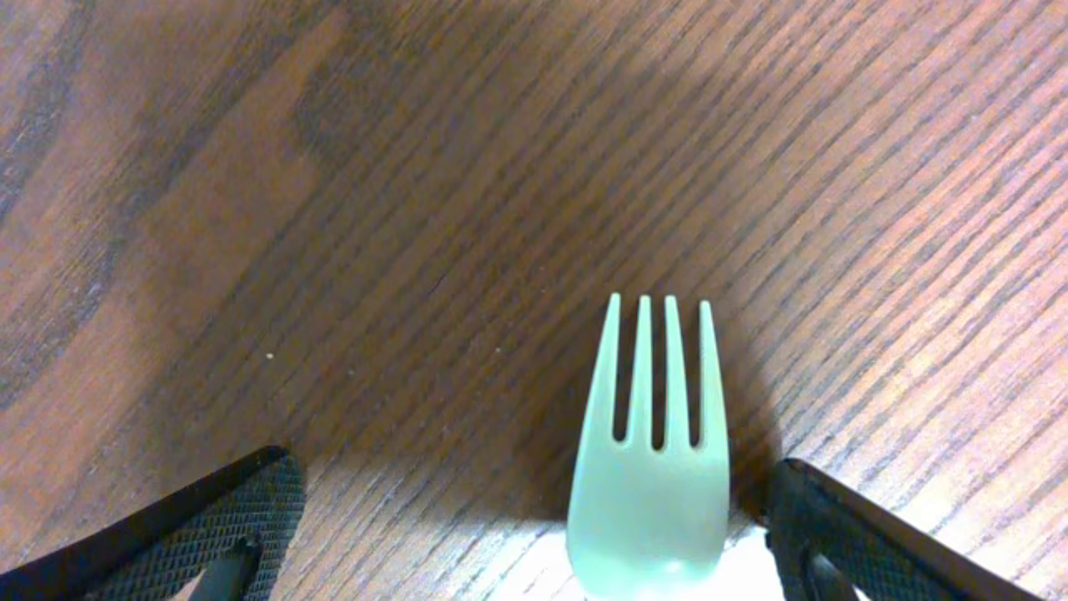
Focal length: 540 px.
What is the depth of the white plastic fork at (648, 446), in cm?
8.8
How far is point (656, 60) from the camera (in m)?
0.087
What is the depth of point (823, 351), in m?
0.092
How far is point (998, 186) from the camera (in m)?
0.089
